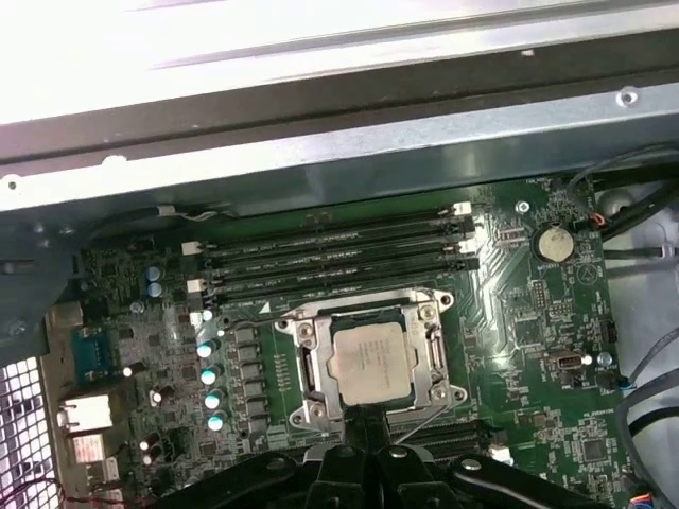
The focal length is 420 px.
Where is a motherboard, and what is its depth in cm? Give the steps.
Pixel: (451, 308)
Opposite edges: (79, 384), (615, 339)
Span in the image = sqrt((615 - 79)^2 + (384 - 339)^2) = 538 px
Physical span: about 30.2 cm
Depth = focal length * physical span / span in the image = 420 * 30.2 / 538 = 23.6 cm
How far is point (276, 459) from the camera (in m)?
0.110
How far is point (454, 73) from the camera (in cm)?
9.1
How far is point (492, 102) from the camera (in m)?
0.092
